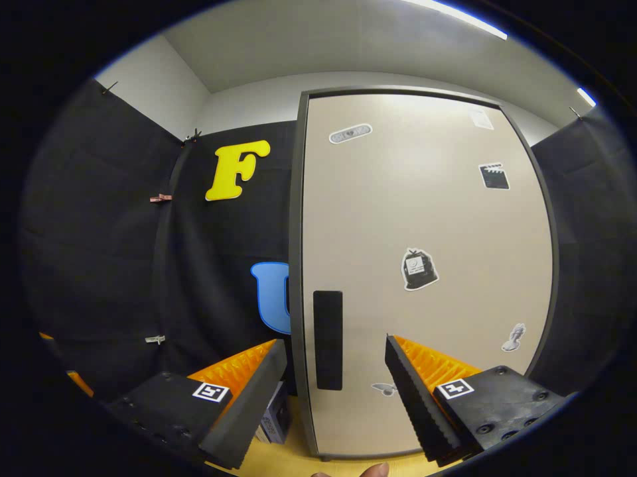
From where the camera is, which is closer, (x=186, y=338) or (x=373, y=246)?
(x=373, y=246)

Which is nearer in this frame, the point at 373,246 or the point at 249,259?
the point at 373,246

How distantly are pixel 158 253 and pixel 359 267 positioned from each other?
81.3 cm

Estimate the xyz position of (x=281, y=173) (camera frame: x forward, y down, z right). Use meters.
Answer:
(0.774, -0.285, -0.144)

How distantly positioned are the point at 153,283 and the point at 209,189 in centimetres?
48.5

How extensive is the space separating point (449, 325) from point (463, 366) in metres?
0.109

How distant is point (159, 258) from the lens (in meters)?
0.655

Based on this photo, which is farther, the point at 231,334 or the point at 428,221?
the point at 231,334

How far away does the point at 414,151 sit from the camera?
0.666ft

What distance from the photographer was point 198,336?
0.642m

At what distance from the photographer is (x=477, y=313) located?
0.536 feet

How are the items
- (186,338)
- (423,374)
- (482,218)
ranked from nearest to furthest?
(423,374), (482,218), (186,338)

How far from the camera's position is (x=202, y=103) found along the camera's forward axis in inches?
31.10

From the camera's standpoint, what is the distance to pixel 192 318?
0.651 m

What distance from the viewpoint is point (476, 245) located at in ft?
0.575

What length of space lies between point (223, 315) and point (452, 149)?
0.823 meters

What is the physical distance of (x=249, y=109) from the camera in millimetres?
850

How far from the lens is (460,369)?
0.073 meters

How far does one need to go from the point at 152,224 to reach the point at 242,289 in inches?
19.23

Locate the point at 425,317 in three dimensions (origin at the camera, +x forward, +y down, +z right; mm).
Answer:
(174, 88, 104)

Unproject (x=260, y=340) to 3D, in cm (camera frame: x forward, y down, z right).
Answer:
(68.0, 42.2, -22.0)

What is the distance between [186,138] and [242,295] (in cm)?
85.1

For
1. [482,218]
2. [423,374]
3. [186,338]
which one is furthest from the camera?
[186,338]
